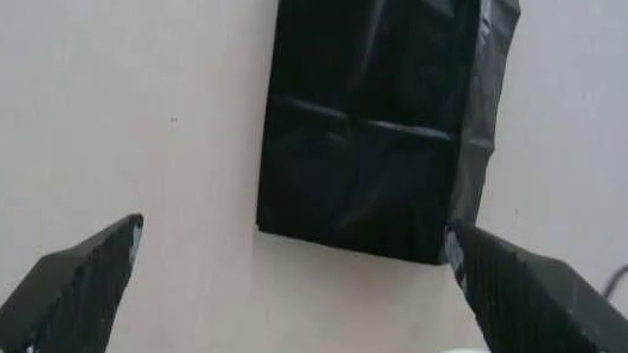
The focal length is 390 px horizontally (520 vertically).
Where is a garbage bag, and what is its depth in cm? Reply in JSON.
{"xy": [395, 28], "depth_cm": 43.8}
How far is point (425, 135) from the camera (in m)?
0.457
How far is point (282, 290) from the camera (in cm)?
56.0
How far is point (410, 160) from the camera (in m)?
0.464
